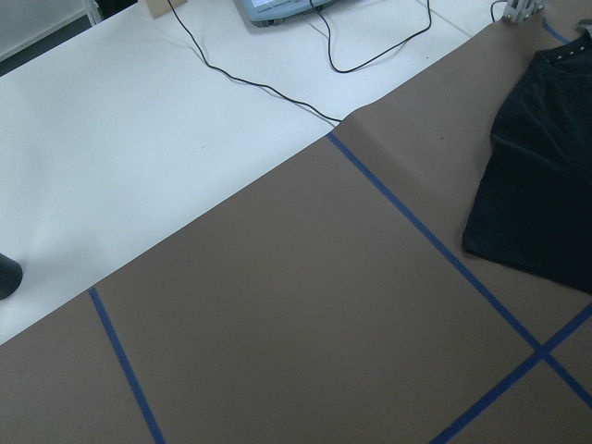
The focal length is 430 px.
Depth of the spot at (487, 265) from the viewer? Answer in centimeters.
52.8 centimeters from the camera.

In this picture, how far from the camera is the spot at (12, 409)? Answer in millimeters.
520 millimeters or so.

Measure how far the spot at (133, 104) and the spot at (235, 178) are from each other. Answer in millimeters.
That's roughly 301 millimeters.

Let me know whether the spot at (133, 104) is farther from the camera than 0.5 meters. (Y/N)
Y

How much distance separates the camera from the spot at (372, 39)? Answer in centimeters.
The camera is 88.4 centimeters from the spot at (372, 39).

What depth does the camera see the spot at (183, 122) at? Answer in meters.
Approximately 0.842 meters.

